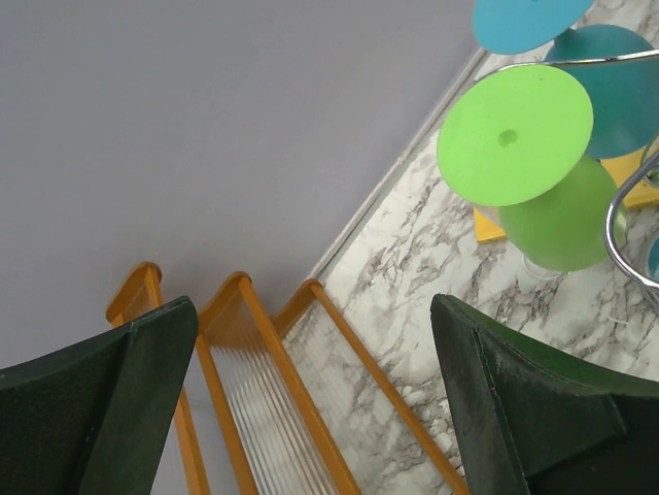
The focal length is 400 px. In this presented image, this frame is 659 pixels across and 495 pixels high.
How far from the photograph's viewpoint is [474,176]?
210 millimetres

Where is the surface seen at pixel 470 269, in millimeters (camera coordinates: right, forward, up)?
(191, 564, -23)

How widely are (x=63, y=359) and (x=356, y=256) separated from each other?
64.0cm

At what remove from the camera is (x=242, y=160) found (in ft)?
1.978

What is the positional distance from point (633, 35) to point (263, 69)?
1.411 ft

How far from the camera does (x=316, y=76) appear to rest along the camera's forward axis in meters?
0.597

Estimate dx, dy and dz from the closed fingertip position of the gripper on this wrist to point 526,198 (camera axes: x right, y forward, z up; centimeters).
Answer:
(9.8, 4.0, 4.4)

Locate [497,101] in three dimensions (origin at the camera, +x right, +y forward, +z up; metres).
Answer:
(0.086, 0.210, 0.079)

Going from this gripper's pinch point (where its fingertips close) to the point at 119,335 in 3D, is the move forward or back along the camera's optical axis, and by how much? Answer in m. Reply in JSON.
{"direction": "back", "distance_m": 0.049}

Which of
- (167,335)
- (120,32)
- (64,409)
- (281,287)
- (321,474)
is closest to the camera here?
(64,409)

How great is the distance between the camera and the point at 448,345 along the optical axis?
13.1cm

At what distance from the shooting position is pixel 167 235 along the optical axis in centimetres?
60.0

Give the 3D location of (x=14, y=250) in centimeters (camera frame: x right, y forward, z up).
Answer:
(-40.5, 50.8, 0.4)

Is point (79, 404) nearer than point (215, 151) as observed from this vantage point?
Yes

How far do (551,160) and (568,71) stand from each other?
0.121 meters

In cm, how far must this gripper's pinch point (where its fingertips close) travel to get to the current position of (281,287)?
61.9

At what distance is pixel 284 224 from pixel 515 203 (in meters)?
0.532

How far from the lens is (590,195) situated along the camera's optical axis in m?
0.248

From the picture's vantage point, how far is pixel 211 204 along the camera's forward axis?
0.611 metres

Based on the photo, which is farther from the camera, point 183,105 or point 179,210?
point 179,210

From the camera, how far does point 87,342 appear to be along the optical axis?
9.7cm

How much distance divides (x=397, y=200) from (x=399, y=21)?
279 mm

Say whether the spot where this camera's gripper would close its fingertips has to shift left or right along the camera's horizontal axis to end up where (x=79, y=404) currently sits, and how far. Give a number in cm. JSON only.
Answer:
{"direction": "left", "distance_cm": 4.3}

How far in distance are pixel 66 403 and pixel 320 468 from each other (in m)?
0.581

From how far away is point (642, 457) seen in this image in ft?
0.178

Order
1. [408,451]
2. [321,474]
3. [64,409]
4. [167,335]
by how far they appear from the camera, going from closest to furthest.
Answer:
[64,409], [167,335], [408,451], [321,474]

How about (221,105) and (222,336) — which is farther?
(222,336)
